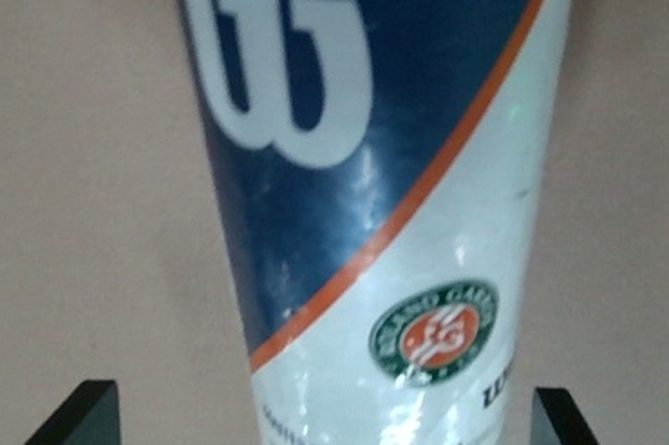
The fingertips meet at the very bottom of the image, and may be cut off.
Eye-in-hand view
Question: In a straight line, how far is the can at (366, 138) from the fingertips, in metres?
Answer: I'd put it at 0.087 metres.

